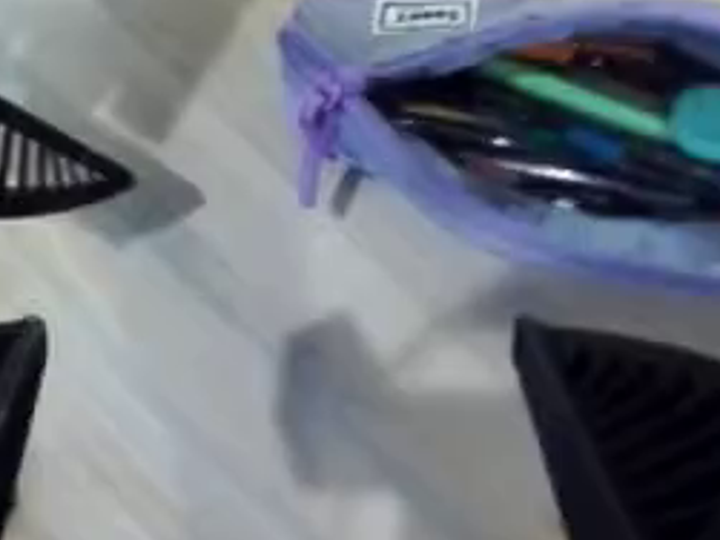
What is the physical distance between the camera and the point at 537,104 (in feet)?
1.388

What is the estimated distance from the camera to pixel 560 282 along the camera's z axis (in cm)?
45.4

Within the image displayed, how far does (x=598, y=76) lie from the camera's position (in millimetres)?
423

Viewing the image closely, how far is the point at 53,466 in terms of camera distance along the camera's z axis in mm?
488

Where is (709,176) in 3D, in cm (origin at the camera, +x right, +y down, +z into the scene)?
(12.9, -3.5, 40.4)

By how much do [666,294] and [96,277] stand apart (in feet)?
0.829

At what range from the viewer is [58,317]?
1.599 feet

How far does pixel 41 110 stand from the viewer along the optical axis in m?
0.488

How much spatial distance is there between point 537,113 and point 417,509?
0.581 ft

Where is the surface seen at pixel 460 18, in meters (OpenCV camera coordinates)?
(0.037, -0.095, 0.399)

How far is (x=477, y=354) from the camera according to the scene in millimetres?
459

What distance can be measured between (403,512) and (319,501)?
0.037 m

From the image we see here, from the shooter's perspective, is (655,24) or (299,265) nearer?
(655,24)

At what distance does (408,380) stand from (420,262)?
0.052 m

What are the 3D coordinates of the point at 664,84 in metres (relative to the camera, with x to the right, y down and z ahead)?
(0.117, -0.073, 0.420)

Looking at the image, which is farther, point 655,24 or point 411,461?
point 411,461

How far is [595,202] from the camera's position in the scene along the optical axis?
413 mm

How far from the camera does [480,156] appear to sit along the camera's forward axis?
0.420 metres

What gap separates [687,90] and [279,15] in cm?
17.7

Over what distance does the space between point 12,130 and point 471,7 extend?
0.583 ft
